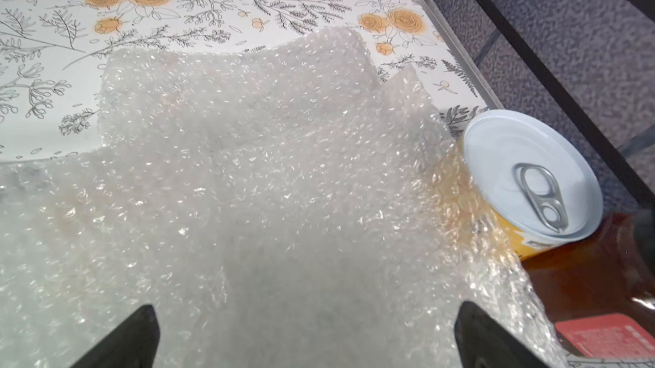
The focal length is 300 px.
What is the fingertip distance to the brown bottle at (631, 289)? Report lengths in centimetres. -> 14.5 centimetres
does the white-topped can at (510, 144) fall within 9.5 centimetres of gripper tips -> No
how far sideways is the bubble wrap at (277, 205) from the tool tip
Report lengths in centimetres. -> Left: 1.6 centimetres
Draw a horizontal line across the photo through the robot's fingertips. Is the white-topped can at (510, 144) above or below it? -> Above
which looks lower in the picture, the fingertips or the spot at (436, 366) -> The spot at (436, 366)
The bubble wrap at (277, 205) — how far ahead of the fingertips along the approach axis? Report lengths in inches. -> 3.0 inches
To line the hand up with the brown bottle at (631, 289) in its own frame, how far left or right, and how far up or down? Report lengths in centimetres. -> Right: 14.1 centimetres, then down: 2.0 centimetres
